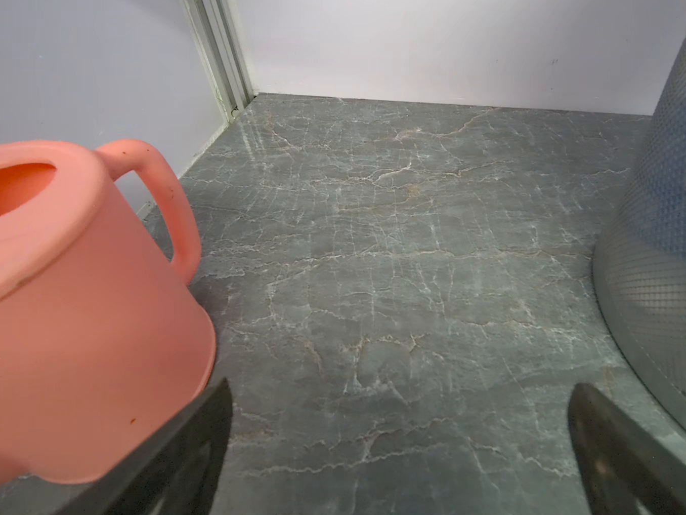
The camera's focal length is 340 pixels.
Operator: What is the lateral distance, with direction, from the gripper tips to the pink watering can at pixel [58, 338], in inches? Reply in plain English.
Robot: Something like 4.4 inches to the left.
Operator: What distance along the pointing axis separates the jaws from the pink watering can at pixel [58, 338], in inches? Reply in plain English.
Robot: Around 0.9 inches to go.
